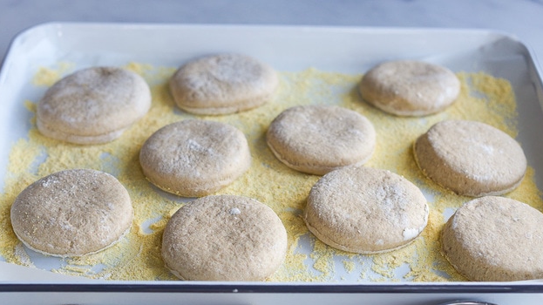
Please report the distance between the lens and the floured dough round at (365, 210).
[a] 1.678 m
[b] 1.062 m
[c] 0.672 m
[c] 0.672 m
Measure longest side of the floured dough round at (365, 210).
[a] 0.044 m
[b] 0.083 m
[b] 0.083 m
